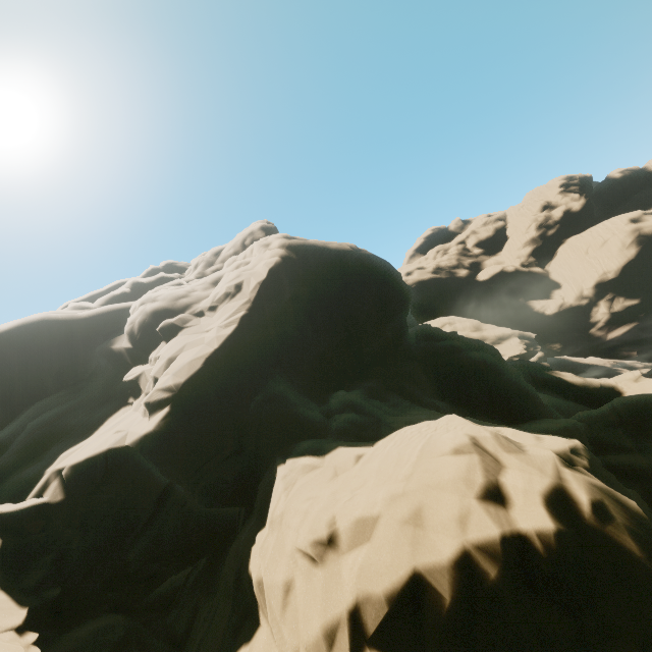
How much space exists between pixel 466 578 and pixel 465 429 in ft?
12.4

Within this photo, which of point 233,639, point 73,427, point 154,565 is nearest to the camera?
point 233,639

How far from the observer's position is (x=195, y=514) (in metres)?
10.8

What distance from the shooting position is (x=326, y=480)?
8.83 meters

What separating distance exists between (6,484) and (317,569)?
1377 centimetres

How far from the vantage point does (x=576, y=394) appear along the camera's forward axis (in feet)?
98.3

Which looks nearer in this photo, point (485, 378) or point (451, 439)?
point (451, 439)

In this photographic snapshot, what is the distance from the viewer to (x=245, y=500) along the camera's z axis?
1048cm

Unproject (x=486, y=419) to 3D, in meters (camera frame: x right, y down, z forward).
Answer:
(8.48, 4.93, 17.23)

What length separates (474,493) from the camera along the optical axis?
6660mm

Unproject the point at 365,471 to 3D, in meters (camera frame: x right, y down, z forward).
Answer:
(1.04, 3.85, 8.66)

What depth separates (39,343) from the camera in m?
22.0

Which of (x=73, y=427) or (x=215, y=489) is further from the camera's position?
(x=73, y=427)

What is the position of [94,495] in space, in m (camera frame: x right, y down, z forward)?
(-7.93, 5.80, 11.15)

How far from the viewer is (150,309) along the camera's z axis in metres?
21.7

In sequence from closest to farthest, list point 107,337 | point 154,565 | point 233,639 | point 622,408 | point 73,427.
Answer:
point 233,639, point 154,565, point 73,427, point 622,408, point 107,337

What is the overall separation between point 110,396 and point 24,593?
33.2ft

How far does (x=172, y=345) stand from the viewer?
55.3 feet

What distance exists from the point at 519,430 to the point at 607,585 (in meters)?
4.79

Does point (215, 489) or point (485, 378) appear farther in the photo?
point (485, 378)

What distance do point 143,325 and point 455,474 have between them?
20.2m

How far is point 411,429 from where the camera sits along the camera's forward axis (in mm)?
9984

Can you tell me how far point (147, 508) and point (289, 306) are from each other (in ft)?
39.6
